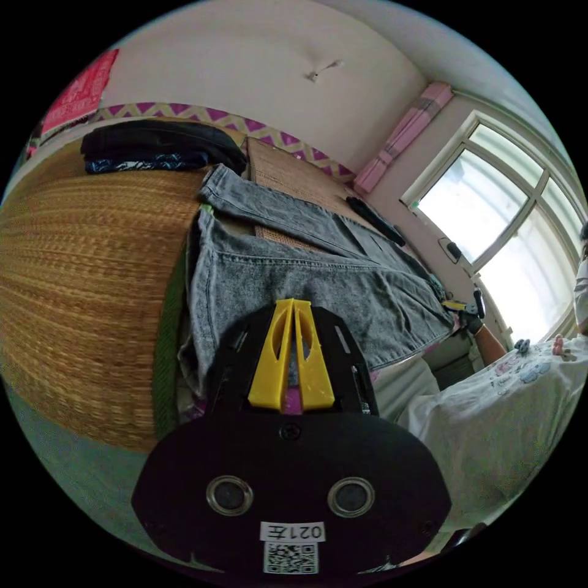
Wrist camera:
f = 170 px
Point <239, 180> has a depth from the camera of 37.2 cm.
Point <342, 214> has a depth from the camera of 69.8 cm.
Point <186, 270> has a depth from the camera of 16.5 cm.
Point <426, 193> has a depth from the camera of 152.7 cm.
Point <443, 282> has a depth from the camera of 132.6 cm.
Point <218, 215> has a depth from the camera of 28.5 cm.
